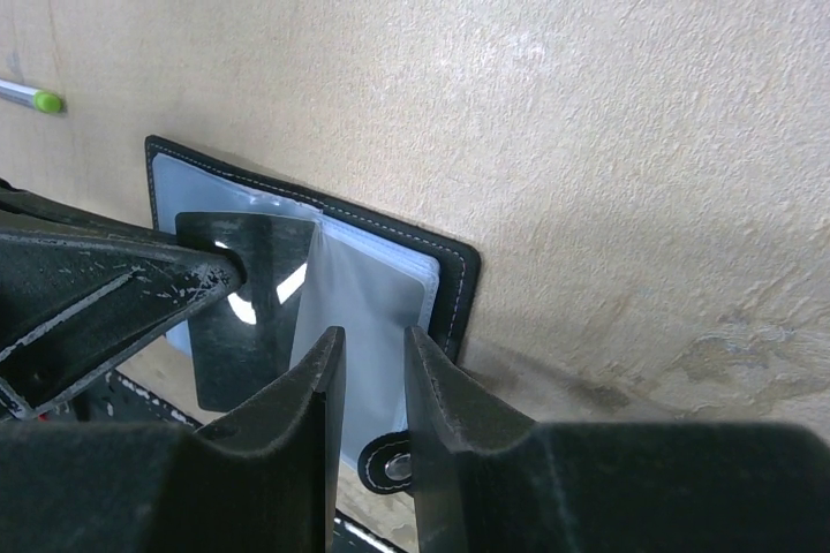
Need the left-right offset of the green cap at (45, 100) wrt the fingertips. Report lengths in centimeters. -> left 16.5
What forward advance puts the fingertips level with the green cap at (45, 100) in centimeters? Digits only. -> 14.4
